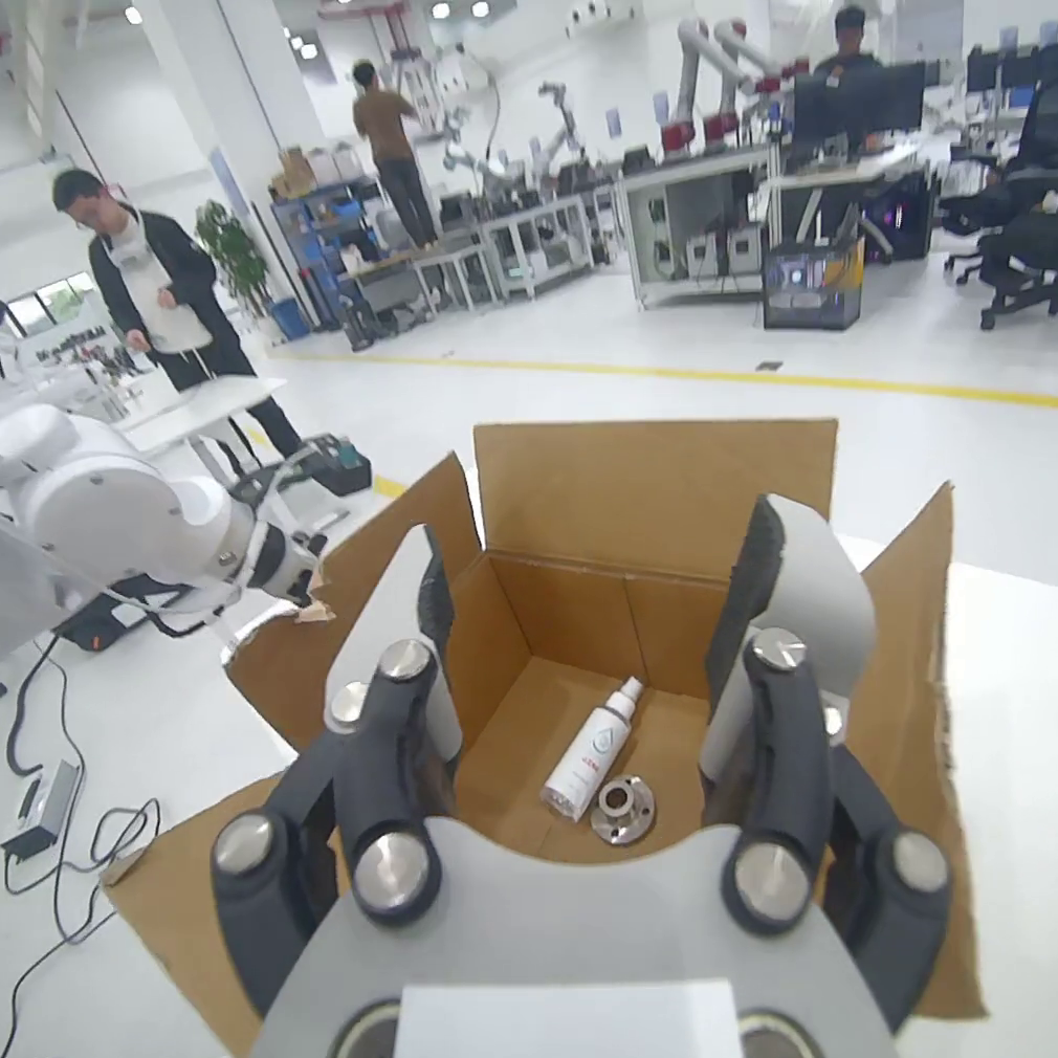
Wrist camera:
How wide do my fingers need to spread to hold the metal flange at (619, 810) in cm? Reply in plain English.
The real width of the metal flange at (619, 810) is roughly 5.5 cm.
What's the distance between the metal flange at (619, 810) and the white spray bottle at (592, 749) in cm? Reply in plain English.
A straight line from the metal flange at (619, 810) to the white spray bottle at (592, 749) would be 5.3 cm long.
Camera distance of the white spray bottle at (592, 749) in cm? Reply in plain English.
The white spray bottle at (592, 749) lies at roughly 43.3 cm from the camera.
